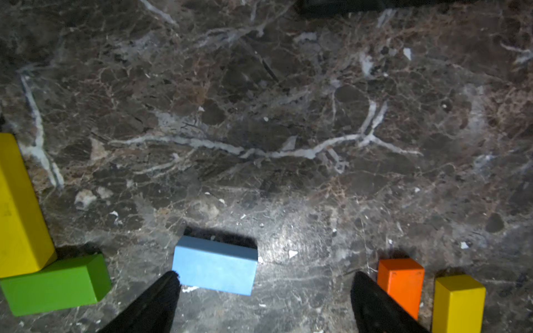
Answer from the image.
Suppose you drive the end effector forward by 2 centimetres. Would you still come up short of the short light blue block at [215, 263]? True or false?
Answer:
true
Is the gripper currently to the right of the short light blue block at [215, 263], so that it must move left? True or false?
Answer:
true
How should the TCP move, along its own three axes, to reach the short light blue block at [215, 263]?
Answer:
3.7 centimetres left, 3.0 centimetres down, 3.1 centimetres forward
